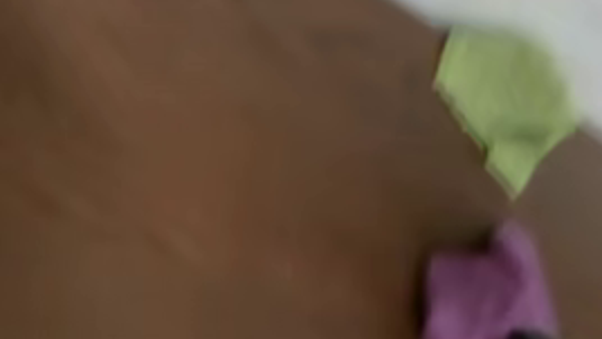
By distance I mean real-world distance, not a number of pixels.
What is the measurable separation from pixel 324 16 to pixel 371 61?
73mm

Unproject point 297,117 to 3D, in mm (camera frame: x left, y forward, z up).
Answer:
(5, 663, 47)

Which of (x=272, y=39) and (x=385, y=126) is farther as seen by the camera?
(x=385, y=126)

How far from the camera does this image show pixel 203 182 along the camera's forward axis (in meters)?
0.569

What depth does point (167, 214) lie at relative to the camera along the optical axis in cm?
53.7

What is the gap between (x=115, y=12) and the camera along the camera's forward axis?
54.3cm

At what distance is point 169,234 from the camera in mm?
535

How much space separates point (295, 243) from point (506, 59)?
376 millimetres

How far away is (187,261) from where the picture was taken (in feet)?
1.775

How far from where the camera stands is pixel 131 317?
496 millimetres

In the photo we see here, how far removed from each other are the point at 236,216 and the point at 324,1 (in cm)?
26.2

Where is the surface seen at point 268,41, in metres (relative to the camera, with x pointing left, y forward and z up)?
(0.031, 0.661, 0.116)

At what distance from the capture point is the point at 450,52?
0.848 meters

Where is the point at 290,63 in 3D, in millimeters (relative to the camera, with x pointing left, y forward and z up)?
(11, 674, 97)

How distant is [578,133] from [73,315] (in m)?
0.781

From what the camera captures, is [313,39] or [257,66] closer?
[257,66]

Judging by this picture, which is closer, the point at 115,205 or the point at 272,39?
the point at 115,205

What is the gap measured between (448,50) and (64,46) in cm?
47.9

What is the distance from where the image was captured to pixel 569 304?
91.5cm

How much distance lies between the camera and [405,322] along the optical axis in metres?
0.702

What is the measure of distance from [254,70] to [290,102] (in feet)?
0.149

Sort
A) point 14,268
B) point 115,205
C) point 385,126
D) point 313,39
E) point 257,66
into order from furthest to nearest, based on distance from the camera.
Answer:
point 385,126
point 313,39
point 257,66
point 115,205
point 14,268

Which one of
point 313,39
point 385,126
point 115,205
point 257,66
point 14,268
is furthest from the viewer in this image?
point 385,126
